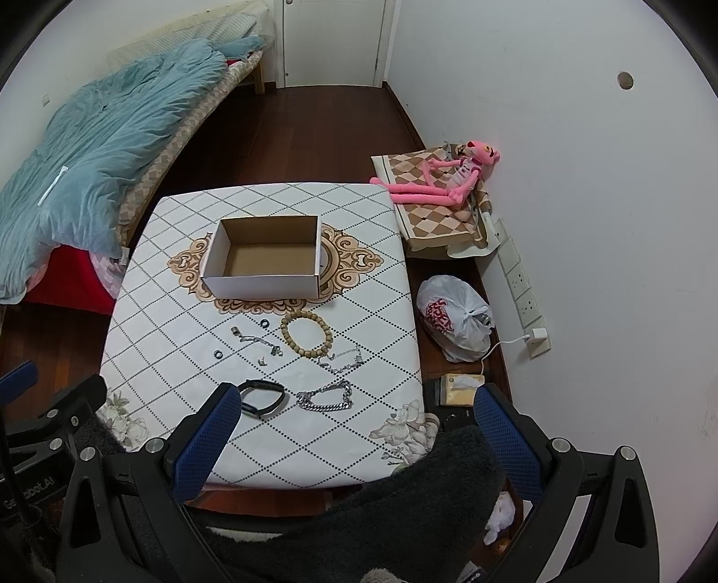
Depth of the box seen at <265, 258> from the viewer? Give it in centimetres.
Depth: 47.6 cm.

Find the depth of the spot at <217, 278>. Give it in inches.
Depth: 14.8 in.

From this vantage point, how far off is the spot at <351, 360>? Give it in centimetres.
Approximately 40.3 cm.

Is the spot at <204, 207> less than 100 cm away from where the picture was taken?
Yep.

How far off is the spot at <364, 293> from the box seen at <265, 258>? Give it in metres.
approx 0.188 m

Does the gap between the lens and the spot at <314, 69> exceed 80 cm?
Yep.

